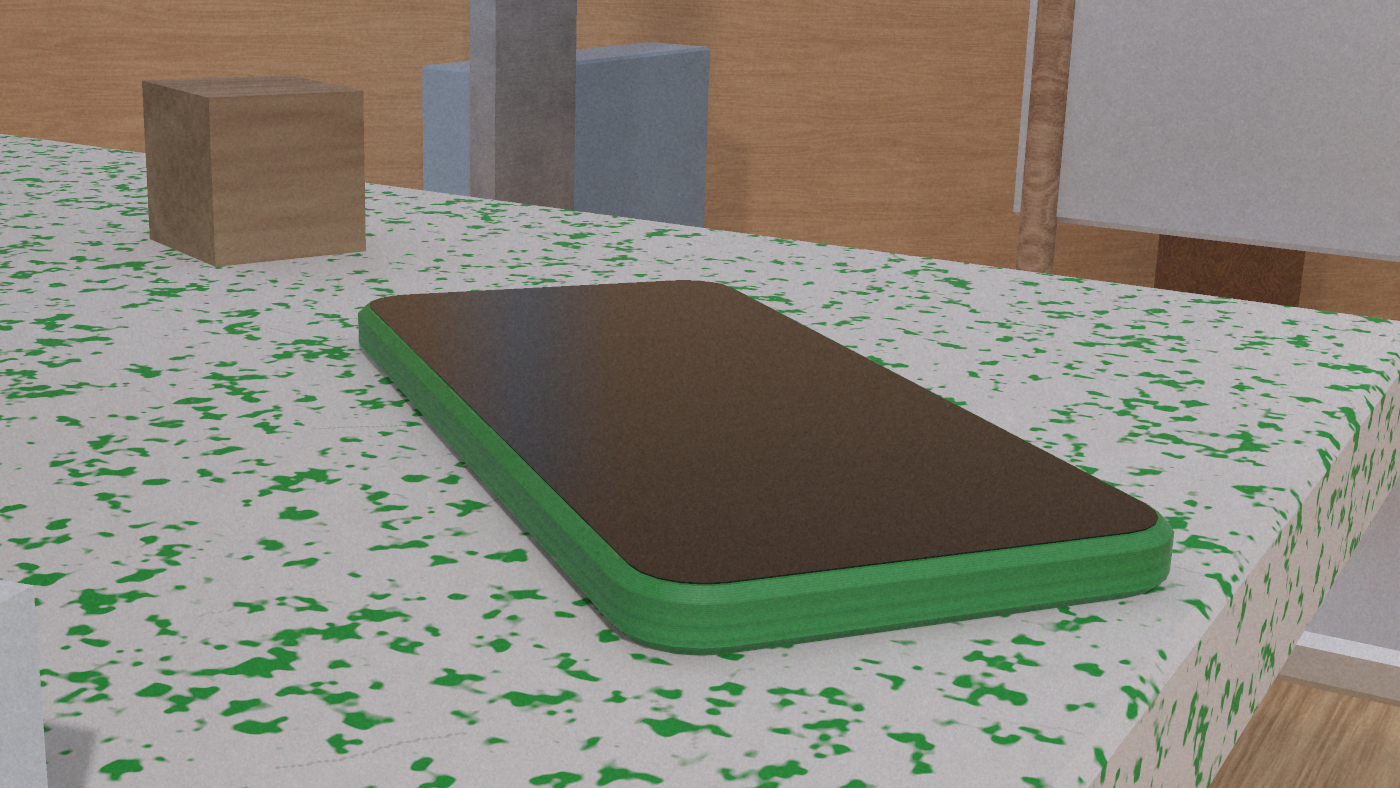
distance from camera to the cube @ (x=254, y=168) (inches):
14.8
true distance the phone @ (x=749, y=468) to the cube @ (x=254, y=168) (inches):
7.4
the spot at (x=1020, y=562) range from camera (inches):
8.0
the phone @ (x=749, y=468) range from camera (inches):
9.0
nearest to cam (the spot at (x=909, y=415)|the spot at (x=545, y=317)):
spot at (x=909, y=415)
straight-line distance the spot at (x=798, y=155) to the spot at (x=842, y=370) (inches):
99.6
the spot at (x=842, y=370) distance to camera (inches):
11.0
